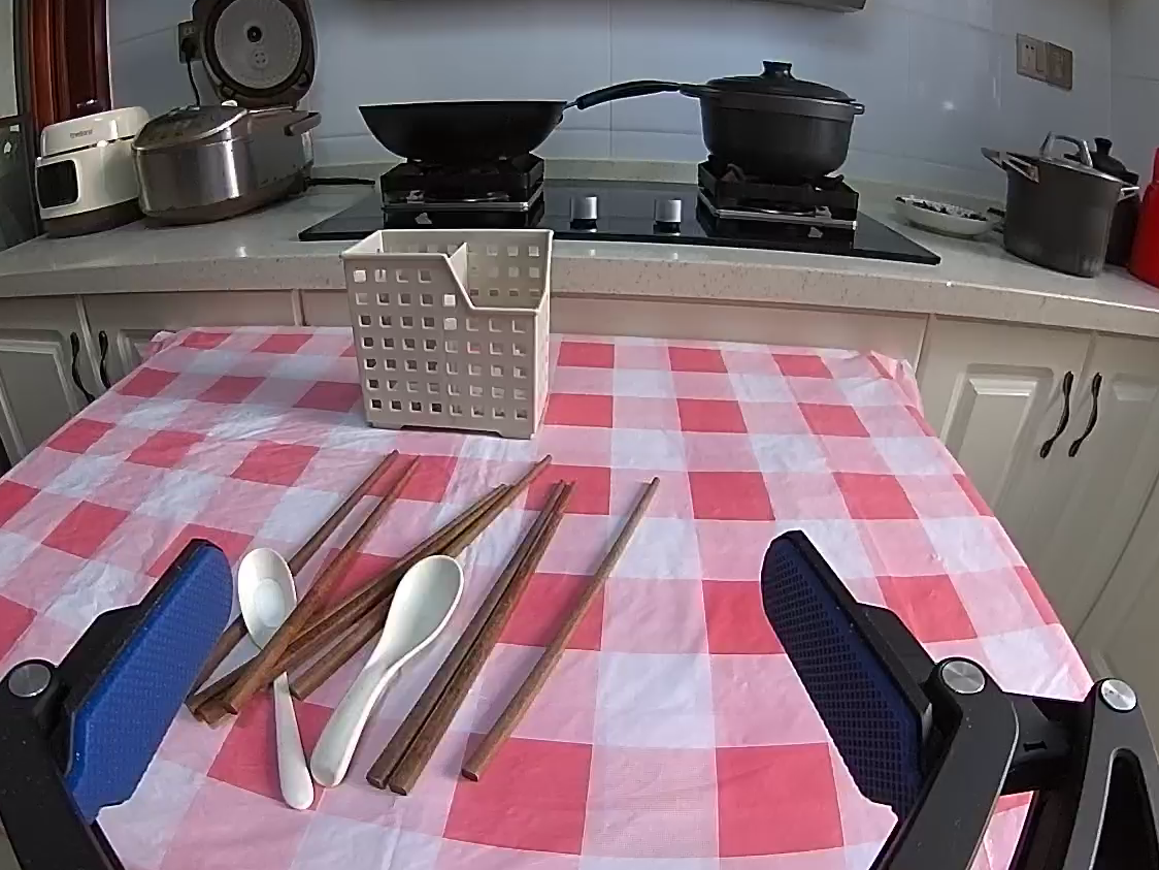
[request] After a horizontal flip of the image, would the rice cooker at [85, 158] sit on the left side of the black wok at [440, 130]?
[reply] No
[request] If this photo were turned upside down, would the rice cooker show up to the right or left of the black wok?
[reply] Right
